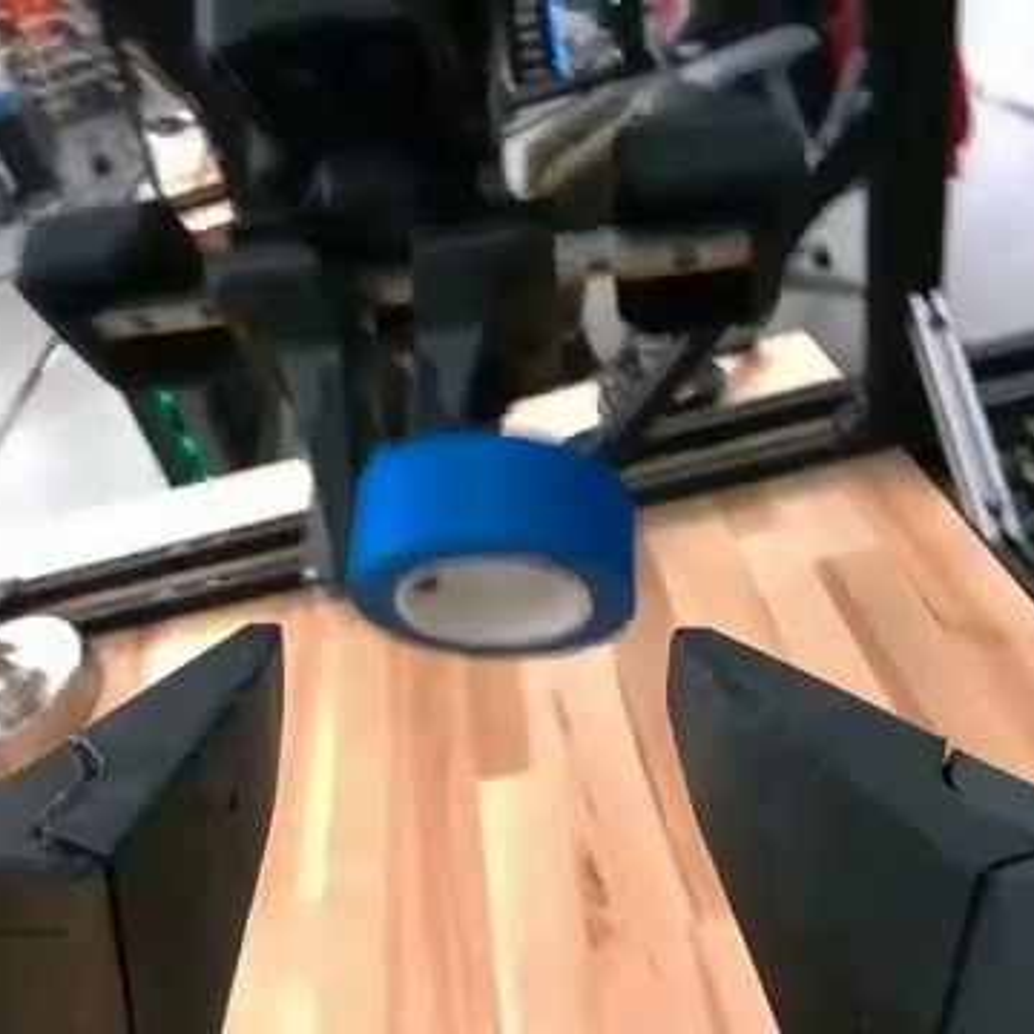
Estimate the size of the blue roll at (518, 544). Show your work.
Physical size ≈ 5.6 cm
Edge pixels: (351, 544), (633, 544)
Apparent size = 633 − 351 = 282 px
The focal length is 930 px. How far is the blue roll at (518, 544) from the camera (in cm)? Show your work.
Depth = focal length × physical size / apparent size = 930 × 5.6 / 282 = 18.5 cm
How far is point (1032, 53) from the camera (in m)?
3.396
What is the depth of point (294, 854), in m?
0.517
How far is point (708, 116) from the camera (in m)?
0.202
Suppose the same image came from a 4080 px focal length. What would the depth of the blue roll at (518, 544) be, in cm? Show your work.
Depth = focal length × physical size / apparent size = 4080 × 5.6 / 282 = 81.0 cm
